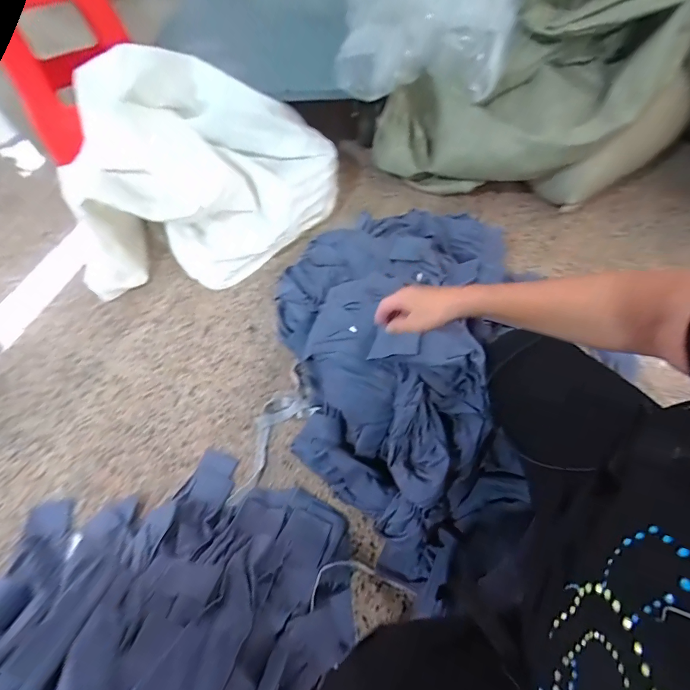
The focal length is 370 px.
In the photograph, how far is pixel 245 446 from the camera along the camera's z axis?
0.77 metres

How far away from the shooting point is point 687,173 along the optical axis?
3.446 ft

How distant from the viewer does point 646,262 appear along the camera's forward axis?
3.226ft

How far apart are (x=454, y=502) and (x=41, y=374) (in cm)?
95.2

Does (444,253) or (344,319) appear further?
(444,253)

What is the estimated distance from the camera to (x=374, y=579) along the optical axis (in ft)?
2.12

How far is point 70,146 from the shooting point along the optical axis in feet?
3.65

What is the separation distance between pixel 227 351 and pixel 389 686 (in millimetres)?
704

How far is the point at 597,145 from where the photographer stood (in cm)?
90.6

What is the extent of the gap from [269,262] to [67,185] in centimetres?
54.7

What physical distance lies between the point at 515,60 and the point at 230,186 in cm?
79.4

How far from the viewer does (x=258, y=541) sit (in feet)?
2.00

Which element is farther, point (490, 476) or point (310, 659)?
point (490, 476)

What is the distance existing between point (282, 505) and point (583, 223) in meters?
1.09

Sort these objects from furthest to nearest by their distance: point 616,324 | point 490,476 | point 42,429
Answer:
point 42,429 > point 490,476 > point 616,324

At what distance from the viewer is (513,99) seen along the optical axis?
1074 millimetres

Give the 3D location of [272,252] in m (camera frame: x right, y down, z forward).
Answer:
(-0.193, -0.247, 0.979)

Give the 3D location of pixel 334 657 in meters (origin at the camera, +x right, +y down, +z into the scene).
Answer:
(-0.017, 0.490, 0.574)

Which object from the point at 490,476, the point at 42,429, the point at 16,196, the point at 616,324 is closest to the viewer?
the point at 616,324

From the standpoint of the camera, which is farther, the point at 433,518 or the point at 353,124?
the point at 353,124

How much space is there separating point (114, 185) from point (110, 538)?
2.692 feet

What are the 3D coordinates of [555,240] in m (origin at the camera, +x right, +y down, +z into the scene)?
(0.586, -0.290, 1.019)

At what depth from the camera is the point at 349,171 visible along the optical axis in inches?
48.50
